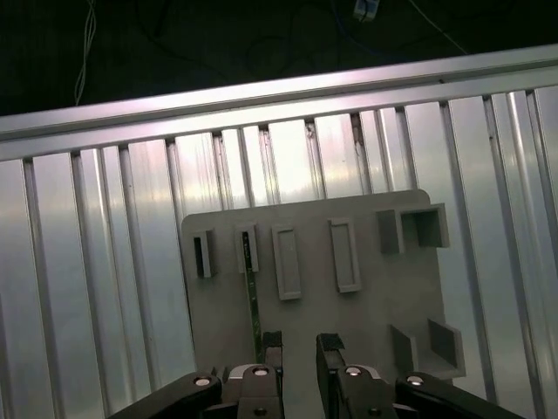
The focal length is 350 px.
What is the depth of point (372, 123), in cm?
29.7
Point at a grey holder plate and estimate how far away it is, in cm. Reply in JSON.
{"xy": [345, 266], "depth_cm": 27.4}
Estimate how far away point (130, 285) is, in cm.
28.4
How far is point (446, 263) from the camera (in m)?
0.292
